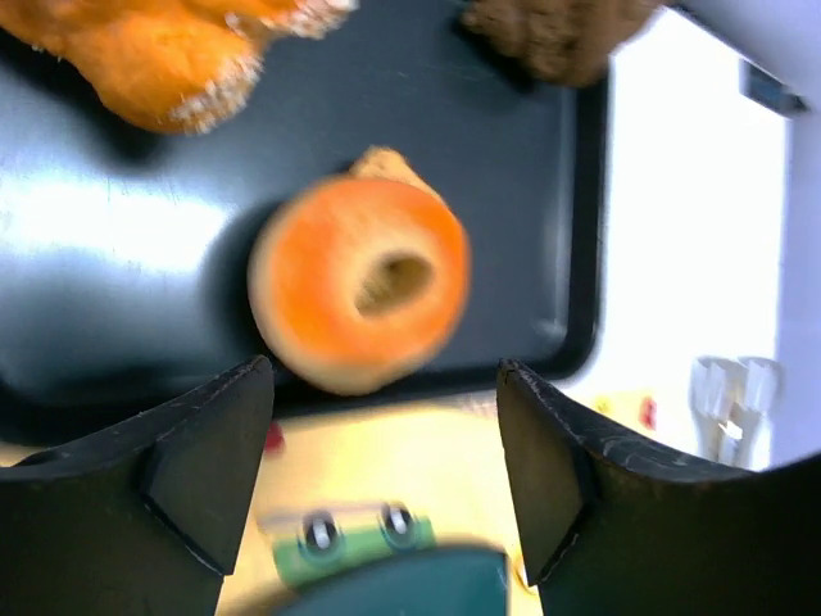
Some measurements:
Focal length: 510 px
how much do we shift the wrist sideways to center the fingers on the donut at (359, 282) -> Left by 0.4 inches.
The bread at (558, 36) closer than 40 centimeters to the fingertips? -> Yes.
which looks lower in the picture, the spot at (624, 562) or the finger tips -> The spot at (624, 562).
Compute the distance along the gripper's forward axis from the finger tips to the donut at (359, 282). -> 1.9 inches.
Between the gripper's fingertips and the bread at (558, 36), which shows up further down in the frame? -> The gripper's fingertips.
